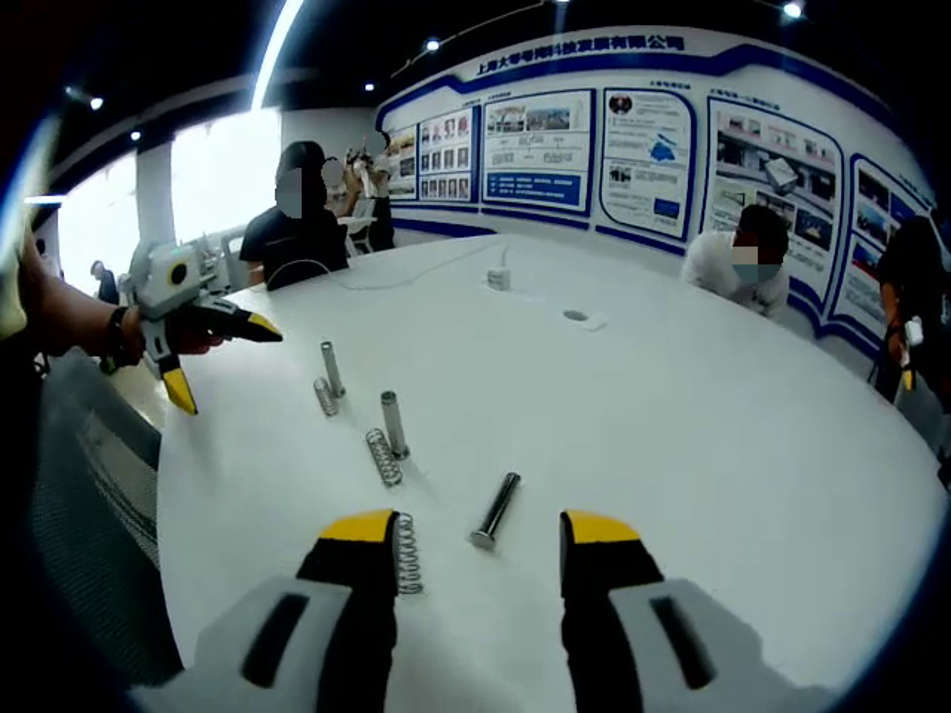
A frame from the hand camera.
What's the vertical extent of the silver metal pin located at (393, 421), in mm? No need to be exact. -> around 56mm
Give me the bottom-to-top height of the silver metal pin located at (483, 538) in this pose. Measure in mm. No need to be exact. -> around 16mm
